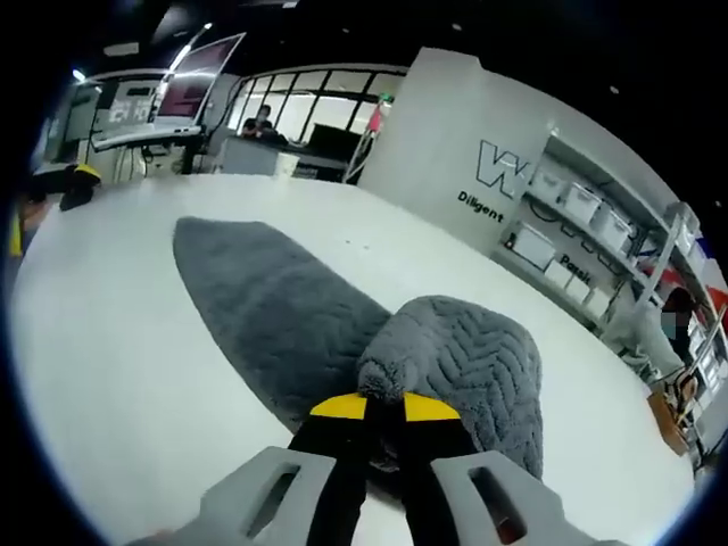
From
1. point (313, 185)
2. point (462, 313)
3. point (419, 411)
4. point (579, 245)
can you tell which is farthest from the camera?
point (579, 245)

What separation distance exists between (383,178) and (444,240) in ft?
7.163

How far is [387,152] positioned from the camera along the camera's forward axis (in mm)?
2513

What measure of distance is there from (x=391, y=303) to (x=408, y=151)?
2624 millimetres

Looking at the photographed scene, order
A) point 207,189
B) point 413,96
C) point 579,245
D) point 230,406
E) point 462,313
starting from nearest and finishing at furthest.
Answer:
1. point 230,406
2. point 462,313
3. point 207,189
4. point 579,245
5. point 413,96

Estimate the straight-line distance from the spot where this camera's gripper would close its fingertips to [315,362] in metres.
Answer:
0.071

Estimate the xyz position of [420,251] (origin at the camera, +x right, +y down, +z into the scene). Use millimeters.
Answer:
(100, -73, 544)

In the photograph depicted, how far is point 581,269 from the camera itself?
1820 mm

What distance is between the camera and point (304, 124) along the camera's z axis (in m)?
3.625

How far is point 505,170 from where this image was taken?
6.651 feet

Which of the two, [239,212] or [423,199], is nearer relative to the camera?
[239,212]

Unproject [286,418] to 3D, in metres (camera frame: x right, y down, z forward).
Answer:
(-0.057, 0.085, 0.128)

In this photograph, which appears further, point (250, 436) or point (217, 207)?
point (217, 207)

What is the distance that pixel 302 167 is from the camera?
2.127 m

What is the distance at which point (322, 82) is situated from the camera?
3215 millimetres

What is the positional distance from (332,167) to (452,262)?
2447 millimetres

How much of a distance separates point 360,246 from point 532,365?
13.54 inches

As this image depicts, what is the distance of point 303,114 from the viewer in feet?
11.756

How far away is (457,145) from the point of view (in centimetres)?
218.0

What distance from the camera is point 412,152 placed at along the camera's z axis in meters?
2.410

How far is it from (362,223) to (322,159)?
211.9 centimetres

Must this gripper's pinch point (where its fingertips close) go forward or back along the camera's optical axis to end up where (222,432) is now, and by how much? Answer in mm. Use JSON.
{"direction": "back", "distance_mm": 26}

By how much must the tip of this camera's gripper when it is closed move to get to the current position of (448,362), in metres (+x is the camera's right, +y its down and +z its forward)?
(0.037, -0.003, 0.022)

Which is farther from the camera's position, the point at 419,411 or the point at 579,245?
the point at 579,245

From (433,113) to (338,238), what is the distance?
8.550 feet

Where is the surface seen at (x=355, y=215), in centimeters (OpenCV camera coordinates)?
(-5.4, -17.6, 60.1)

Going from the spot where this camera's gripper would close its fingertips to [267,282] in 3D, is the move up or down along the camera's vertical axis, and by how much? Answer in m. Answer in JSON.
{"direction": "up", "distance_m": 0.057}
